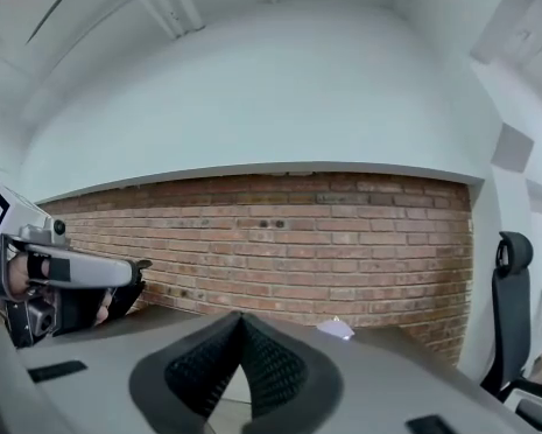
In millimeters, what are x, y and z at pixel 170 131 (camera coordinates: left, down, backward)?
(512, -464, -787)

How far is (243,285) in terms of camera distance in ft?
2.455

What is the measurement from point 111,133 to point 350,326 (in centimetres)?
179.5

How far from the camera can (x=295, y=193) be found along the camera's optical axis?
809 mm

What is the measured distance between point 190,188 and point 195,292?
0.538m

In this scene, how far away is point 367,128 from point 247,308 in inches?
37.13

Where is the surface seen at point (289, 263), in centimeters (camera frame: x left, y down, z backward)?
(-8.3, 19.8, -75.2)

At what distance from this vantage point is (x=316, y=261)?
744 mm

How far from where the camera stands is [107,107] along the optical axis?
0.929 m

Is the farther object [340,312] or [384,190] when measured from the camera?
[384,190]

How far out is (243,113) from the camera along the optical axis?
0.759 metres

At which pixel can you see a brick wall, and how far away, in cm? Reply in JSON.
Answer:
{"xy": [309, 242], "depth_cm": 76.2}

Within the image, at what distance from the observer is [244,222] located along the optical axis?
80.4 cm

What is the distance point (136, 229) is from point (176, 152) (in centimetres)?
52.3

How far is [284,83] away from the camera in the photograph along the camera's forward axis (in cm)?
77.4

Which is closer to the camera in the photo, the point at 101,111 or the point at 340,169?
the point at 340,169

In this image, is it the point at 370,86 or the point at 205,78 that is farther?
the point at 205,78

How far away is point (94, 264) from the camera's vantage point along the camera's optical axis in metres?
0.097
